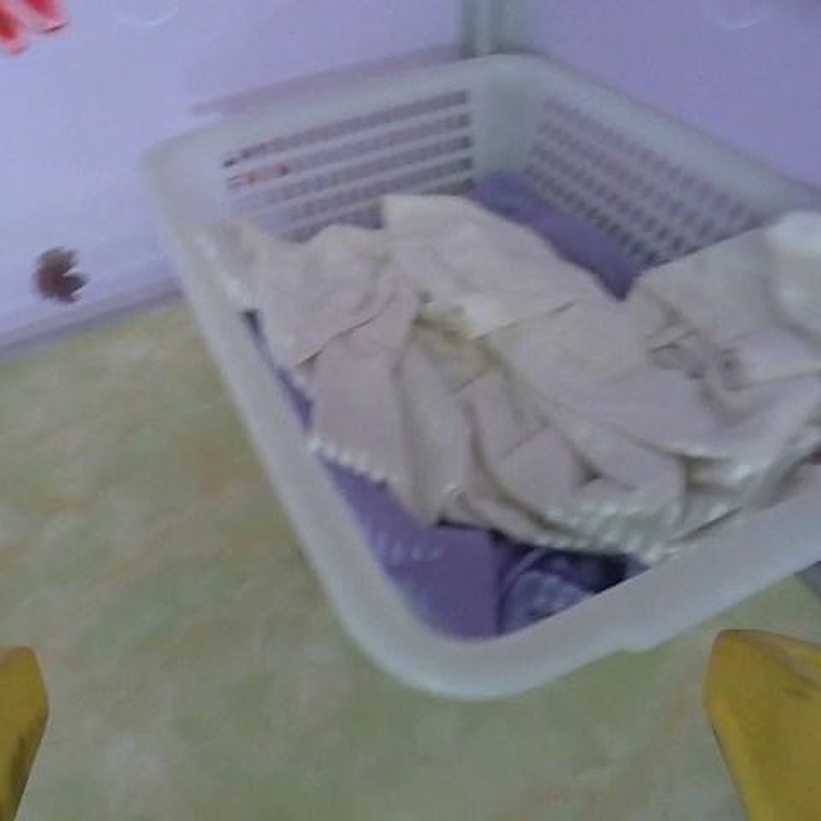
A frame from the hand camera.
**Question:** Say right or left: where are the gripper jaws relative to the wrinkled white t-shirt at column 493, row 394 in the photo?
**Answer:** left

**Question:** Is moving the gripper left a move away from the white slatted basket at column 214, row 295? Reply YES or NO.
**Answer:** NO

